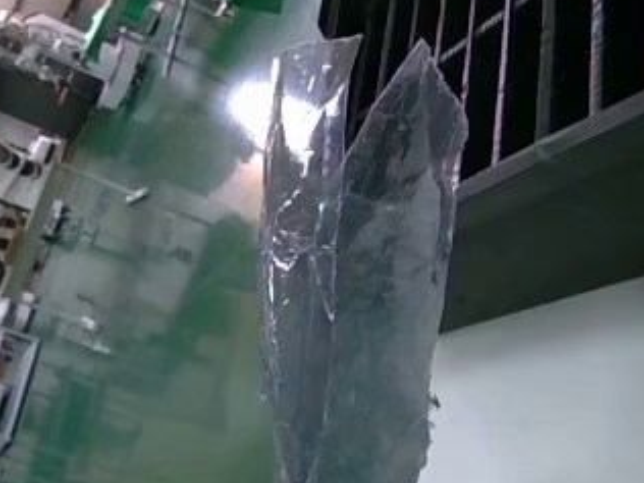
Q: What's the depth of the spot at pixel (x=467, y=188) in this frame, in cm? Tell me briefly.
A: The distance between the lens and the spot at pixel (x=467, y=188) is 47.8 cm.
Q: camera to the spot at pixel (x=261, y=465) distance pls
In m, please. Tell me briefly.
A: The range from the camera to the spot at pixel (x=261, y=465) is 2.658 m.
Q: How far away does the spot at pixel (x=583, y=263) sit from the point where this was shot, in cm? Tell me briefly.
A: From the lens, the spot at pixel (x=583, y=263) is about 53.9 cm away.
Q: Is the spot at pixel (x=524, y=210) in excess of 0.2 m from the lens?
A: Yes
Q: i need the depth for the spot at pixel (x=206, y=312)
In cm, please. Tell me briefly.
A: The spot at pixel (x=206, y=312) lies at roughly 361.5 cm from the camera.
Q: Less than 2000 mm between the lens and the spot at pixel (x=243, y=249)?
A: No
